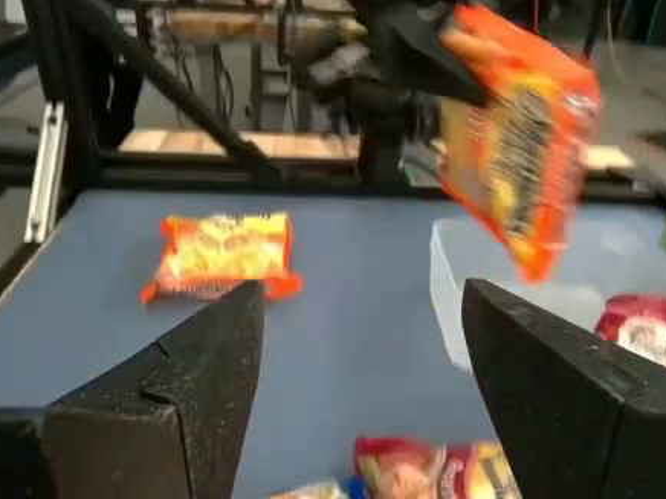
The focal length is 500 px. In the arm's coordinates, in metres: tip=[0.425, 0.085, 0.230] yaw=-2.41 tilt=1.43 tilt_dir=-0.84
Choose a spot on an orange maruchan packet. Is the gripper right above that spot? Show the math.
Orange maruchan packet: at (517, 141)
Spot straight below the gripper: below the picture
Gap right in the picture ≈ 0.093 m
Gap up in the picture ≈ 0.171 m
Picture right, in the arm's axes = (cos(yaw), sin(yaw)) = (cos(-2.41), sin(-2.41)) = (-0.744, -0.668)
Picture up, in the arm's axes = (-sin(yaw), cos(yaw)) = (0.668, -0.744)
Move = gap right · picture right + gap up · picture up = 0.093 · (-0.744, -0.668) + 0.171 · (0.668, -0.744) = (0.045, -0.189) m
New position = tip + move = (0.425, 0.085) + (0.045, -0.189) = (0.470, -0.104) m
Length of the move = √(0.045² + (-0.189)²) = 0.194 m
Lined up (within 0.02 m)? 0.194 ≥ 0.02, so no
